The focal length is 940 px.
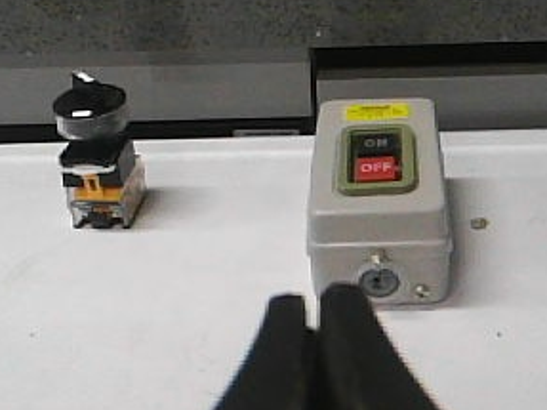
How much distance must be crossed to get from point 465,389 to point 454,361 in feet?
0.051

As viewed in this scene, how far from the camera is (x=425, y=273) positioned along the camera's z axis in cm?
38.8

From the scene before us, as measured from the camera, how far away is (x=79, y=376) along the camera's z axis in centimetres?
38.7

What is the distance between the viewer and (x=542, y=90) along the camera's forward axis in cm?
51.0

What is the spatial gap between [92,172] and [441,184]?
16.7 cm

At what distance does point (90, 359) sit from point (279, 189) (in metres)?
0.141

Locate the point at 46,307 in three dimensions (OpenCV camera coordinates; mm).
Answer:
(-99, 44, 425)

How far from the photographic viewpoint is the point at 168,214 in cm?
47.9

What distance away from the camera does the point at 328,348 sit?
9.7 cm

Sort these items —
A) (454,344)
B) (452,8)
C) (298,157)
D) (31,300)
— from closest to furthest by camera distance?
(454,344) < (31,300) < (452,8) < (298,157)

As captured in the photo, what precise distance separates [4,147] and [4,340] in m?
0.174

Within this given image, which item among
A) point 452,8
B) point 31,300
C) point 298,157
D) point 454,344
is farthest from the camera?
point 298,157

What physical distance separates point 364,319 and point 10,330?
33.6 centimetres

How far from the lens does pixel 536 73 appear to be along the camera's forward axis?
19.85 inches

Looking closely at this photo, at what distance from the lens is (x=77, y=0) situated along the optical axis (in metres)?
0.494

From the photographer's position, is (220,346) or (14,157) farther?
(14,157)

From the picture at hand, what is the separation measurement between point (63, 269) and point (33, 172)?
0.325 ft

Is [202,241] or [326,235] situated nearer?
[326,235]

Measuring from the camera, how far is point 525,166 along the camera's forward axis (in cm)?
48.4

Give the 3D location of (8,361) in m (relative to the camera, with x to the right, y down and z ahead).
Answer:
(-0.108, 0.063, 0.398)

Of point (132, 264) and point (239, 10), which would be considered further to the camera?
point (239, 10)

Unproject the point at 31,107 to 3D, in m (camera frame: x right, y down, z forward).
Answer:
(-0.141, -0.057, 0.551)

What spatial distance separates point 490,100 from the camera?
0.516 metres
